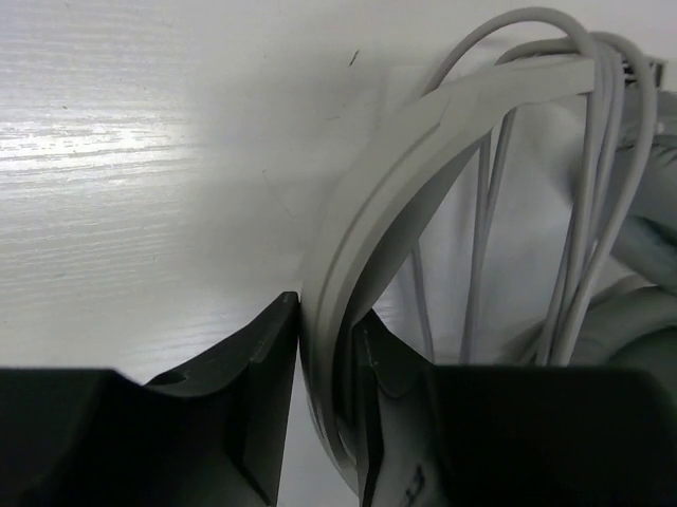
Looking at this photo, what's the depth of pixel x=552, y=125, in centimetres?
19.1 centimetres.

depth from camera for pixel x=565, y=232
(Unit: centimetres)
21.0 centimetres.

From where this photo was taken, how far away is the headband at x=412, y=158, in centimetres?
10.4 centimetres.

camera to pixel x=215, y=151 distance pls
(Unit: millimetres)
159 millimetres.

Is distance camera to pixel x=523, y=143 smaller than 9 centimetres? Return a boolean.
False

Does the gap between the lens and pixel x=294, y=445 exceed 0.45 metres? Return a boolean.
False

